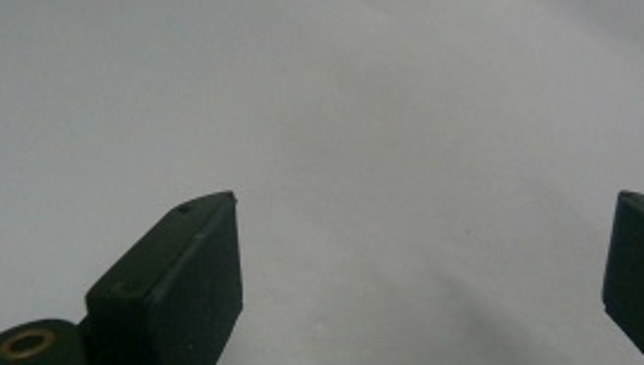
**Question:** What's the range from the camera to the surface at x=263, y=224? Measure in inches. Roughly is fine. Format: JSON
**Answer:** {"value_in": 6}

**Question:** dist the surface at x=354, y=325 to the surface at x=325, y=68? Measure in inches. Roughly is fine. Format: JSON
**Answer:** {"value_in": 3}

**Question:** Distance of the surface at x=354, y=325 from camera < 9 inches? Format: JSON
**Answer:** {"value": true}

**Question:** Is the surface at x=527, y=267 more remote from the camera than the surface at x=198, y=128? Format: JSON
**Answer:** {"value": false}

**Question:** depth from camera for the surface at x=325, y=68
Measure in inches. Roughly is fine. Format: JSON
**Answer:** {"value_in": 7}

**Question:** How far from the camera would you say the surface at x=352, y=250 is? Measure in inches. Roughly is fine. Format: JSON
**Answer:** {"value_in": 5}

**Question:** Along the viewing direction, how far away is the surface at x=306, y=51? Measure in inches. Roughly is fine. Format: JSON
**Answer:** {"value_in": 7}

